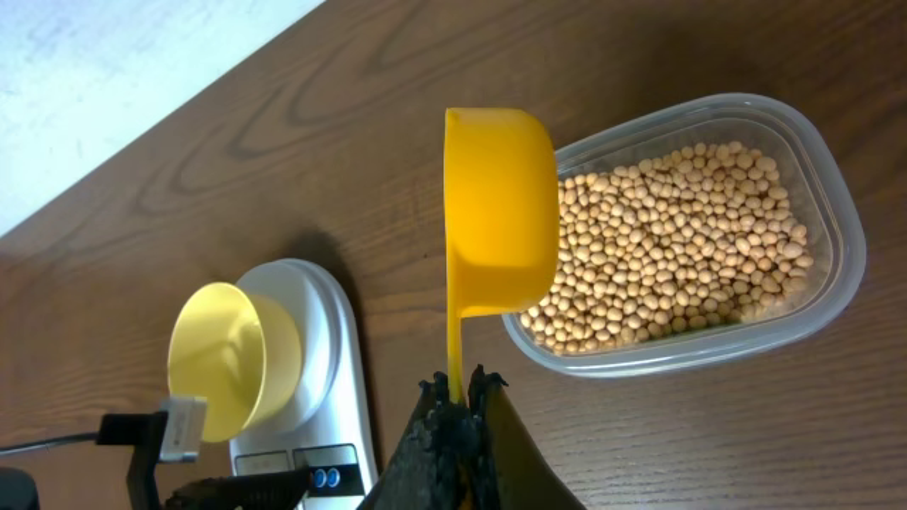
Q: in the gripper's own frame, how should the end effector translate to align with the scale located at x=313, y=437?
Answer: 0.109m left, 0.213m down
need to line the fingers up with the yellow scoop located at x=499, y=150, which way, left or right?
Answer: Right
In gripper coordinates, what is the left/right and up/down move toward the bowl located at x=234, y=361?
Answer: 0.187m left, 0.179m down
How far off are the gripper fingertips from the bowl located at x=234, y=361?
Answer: 0.358m
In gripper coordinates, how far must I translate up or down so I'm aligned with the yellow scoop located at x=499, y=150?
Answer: 0.049m up
